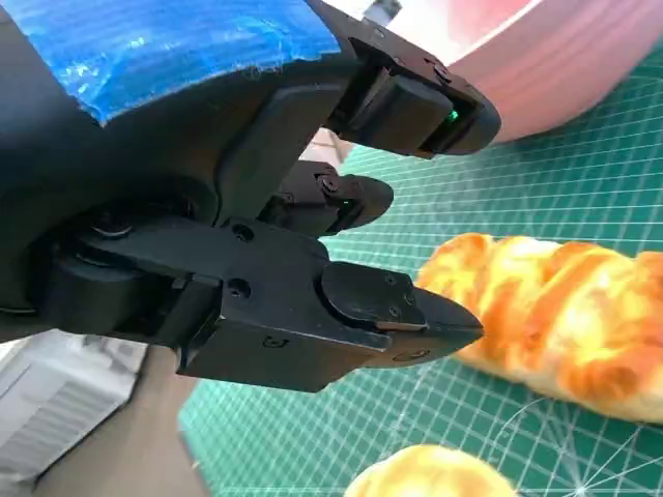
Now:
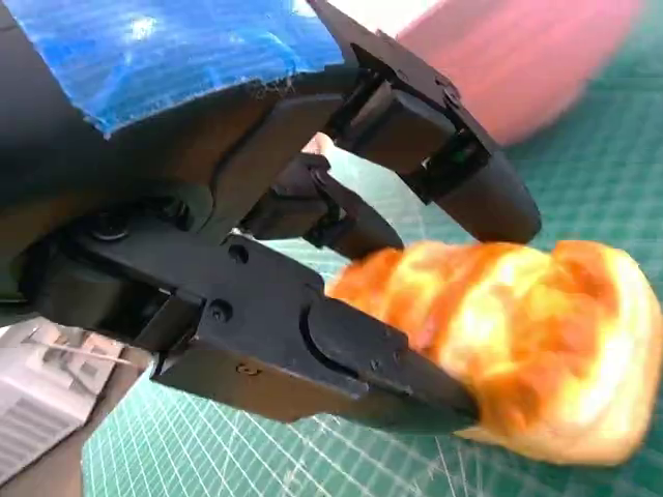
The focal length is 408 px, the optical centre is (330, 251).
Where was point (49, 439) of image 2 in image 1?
[96, 416]
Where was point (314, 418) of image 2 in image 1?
[409, 379]
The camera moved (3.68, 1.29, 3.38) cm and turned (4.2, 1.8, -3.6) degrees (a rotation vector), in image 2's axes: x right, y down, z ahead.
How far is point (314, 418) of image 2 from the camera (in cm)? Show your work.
Match in image 1: (409, 379)
Lens distortion: small
Without the rotation = (409, 379) rotated by (-4.2, -1.8, 3.6) degrees = (388, 416)
Parallax in x = 388 - 314 = 74 px
Pixels from centre = 388 - 330 = 58 px
Depth = (focal length * move right - pixels from centre * move ahead) / parallax = (408 * 3.68 - 58 * 3.38) / 74 = (1501.44 - 196.04) / 74 = 1305.4 / 74 = 17.6 cm
